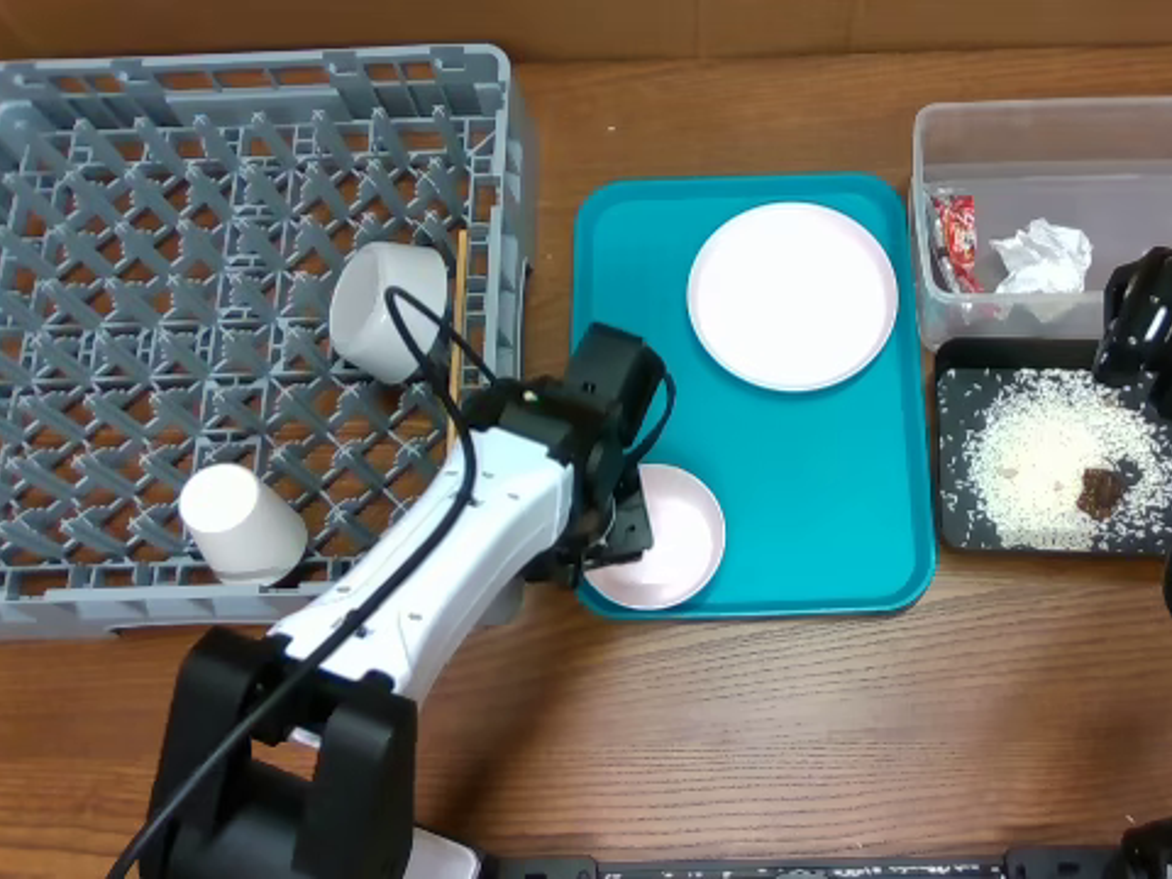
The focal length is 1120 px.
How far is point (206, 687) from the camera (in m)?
0.432
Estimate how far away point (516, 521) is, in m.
0.545
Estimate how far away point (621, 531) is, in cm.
77.7
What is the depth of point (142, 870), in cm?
44.9
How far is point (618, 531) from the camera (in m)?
0.776
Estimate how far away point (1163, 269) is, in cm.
49.9
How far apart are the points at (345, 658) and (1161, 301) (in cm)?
38.6
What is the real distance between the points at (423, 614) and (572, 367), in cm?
23.8
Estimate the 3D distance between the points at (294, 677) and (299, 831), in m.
0.061
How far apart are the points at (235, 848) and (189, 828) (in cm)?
2.1
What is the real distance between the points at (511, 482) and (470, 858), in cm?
25.9
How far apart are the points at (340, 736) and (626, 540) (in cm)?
36.2
